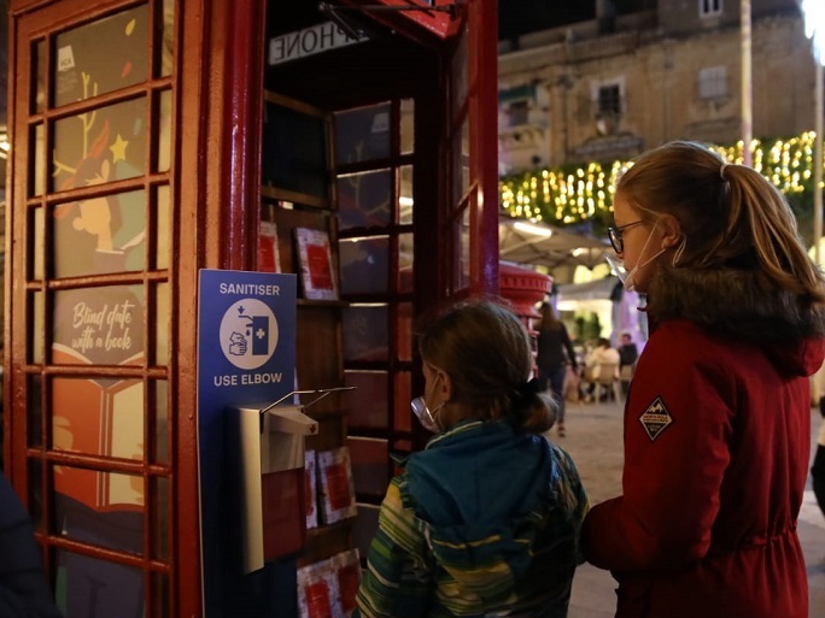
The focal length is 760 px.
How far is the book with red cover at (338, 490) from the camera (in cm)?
329.3
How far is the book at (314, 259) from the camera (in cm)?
322.5
